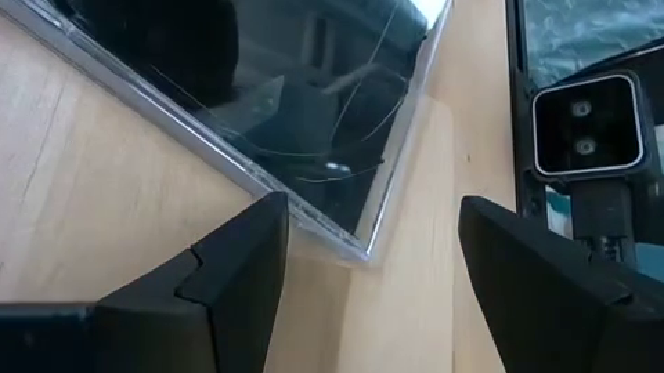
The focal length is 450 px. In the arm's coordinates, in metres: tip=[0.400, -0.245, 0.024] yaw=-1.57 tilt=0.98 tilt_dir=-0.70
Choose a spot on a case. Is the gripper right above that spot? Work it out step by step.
Case: at (360, 231)
Spot straight below the gripper: (343, 223)
Offset right in the image ≈ 0.007 m
Offset up in the image ≈ -0.001 m
Image right, in the arm's axes = (cos(yaw), sin(yaw)) = (cos(-1.57), sin(-1.57)) = (0.001, -1.000)
Image up, in the arm's axes = (-sin(yaw), cos(yaw)) = (1.000, 0.001)
Move = offset right · image right + offset up · image up = 0.007 · (0.001, -1.000) + (-0.001) · (1.000, 0.001) = (-0.001, -0.007) m
Target = tip + move = (0.400, -0.245) + (-0.001, -0.007) = (0.399, -0.252) m
Length of the move = √((-0.001)² + (-0.007)²) = 0.007 m
Lined up (within 0.02 m)? 0.007 < 0.02, so yes
